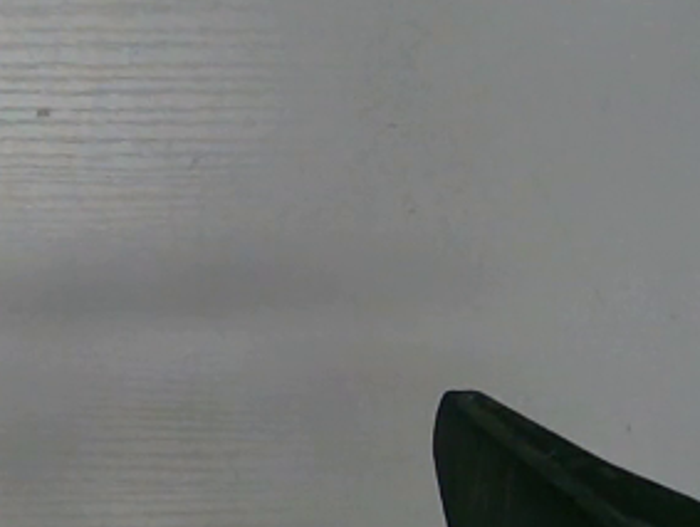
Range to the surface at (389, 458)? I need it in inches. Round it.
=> Roughly 12 in from the viewpoint.
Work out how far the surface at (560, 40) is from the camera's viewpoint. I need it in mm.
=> Maybe 309 mm.
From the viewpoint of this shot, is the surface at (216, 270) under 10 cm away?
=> no
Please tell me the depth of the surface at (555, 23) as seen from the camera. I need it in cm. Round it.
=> Approximately 31 cm.
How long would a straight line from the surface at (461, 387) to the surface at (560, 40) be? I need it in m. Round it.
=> Looks like 0.11 m.
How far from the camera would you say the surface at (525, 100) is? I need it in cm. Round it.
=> Around 31 cm.
